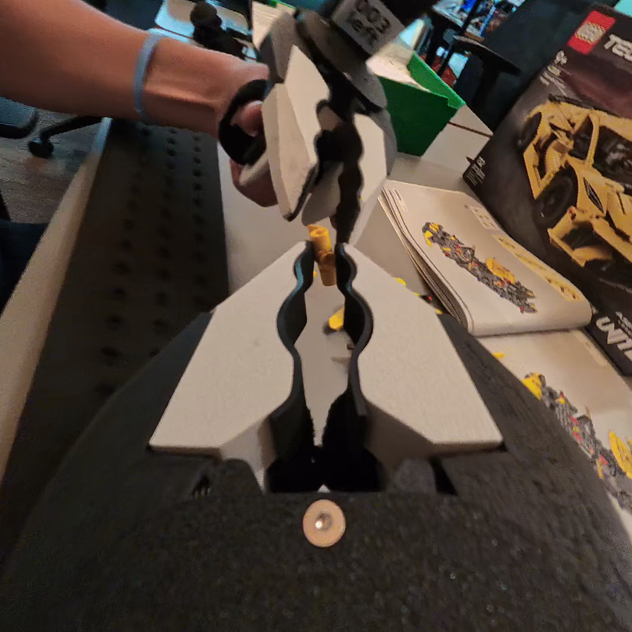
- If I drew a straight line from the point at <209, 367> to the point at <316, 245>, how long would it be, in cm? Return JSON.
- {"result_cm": 7}
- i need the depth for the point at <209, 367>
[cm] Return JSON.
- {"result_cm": 8}
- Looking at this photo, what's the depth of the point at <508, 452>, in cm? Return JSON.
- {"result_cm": 6}
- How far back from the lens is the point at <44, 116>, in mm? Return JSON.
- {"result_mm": 1337}
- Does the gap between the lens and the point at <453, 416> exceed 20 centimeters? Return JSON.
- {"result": false}
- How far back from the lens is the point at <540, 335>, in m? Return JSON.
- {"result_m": 0.37}
